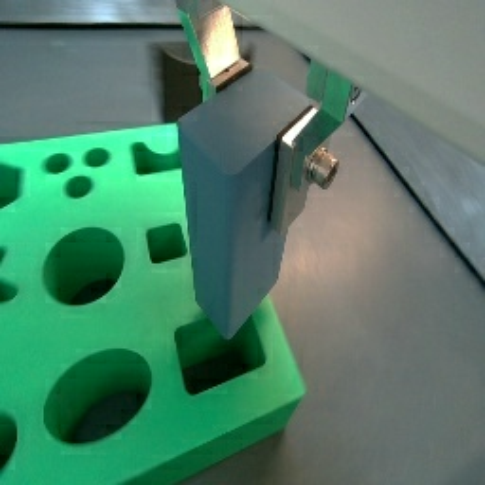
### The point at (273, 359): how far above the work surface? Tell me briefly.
Its height is 4.8 centimetres.

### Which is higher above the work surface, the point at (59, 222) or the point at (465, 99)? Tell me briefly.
It's the point at (465, 99).

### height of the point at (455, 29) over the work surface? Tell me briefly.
It's 20.4 centimetres up.

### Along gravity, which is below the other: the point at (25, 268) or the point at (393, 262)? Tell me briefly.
It's the point at (393, 262).

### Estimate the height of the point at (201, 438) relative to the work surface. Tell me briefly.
It's 4.9 centimetres up.

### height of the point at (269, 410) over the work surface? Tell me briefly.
Its height is 4.8 centimetres.

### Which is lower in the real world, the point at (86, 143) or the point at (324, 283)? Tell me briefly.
The point at (324, 283) is lower.

